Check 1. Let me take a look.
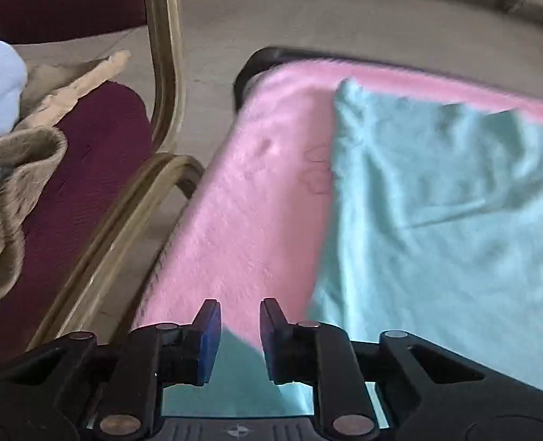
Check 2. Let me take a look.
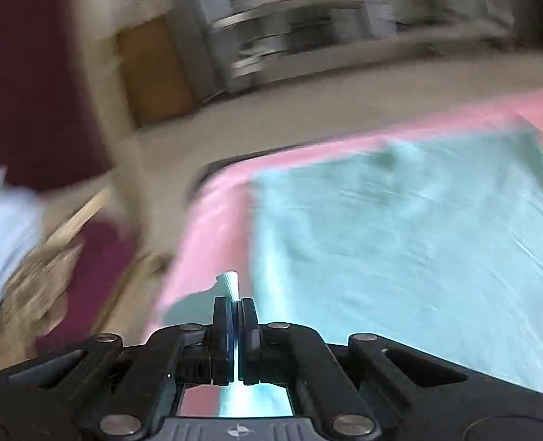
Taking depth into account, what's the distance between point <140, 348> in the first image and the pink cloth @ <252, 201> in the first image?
19.7 centimeters
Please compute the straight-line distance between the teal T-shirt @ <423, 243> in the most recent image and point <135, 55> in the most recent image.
212.0 centimeters
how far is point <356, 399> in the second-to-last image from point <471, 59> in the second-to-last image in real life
149.8 centimeters
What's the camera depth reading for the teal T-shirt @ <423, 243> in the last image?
34.0 centimeters
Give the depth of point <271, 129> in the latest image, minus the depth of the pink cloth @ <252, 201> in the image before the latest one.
141.2 centimeters
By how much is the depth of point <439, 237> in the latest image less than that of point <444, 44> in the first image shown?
96.5 centimeters
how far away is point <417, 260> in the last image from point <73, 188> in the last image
41.6 centimeters
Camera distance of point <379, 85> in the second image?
184.7 centimeters
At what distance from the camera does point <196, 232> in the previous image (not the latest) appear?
25.9 centimeters
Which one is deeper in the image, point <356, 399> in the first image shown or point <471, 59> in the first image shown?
point <471, 59> in the first image shown
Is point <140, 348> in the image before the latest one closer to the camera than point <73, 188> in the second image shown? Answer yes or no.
yes
